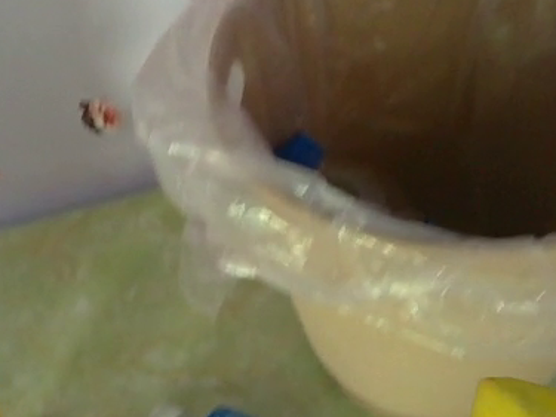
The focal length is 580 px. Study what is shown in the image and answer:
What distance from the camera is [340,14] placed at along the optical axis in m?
0.35

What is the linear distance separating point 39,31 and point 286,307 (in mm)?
316

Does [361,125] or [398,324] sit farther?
[361,125]

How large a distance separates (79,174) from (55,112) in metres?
0.09

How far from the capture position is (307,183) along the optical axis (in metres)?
0.20

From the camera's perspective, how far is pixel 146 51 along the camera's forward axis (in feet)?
1.64

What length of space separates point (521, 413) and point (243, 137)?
0.543 ft

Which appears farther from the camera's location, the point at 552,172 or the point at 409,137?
the point at 409,137

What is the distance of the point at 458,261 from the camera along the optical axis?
0.19 meters

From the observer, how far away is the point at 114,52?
494 millimetres

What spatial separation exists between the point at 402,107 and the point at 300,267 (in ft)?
0.81

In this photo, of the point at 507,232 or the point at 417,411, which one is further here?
the point at 507,232

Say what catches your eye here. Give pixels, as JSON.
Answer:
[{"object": "bin", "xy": [412, 349]}]

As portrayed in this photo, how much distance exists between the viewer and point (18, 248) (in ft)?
1.93

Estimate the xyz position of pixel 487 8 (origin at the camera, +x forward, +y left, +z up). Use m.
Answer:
(0.340, -0.120, 0.116)

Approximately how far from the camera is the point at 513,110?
36.3cm

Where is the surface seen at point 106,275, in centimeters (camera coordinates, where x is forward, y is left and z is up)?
(55.3, 16.8, -6.5)

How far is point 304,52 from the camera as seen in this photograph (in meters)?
0.35
